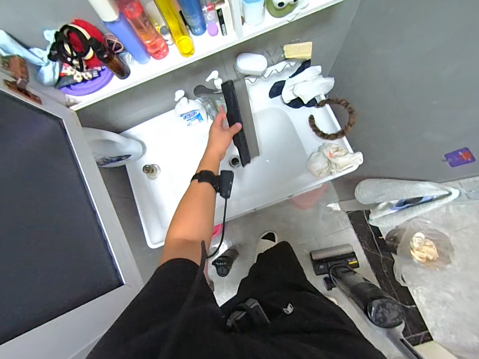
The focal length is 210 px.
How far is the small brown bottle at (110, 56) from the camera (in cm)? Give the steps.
Edge pixels: (89, 39), (128, 77)
Real size ≈ 12.2 cm
Apparent size = √((128 − 89)² + (77 − 39)²) = 54 px
Depth = focal length × real size / apparent size = 210 × 12.2 / 54 = 47.4 cm
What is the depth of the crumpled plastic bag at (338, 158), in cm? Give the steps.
Edge pixels: (307, 169), (360, 151)
Real size ≈ 19.2 cm
Apparent size = √((360 − 307)² + (169 − 151)²) = 56 px
Depth = focal length × real size / apparent size = 210 × 19.2 / 56 = 72.0 cm
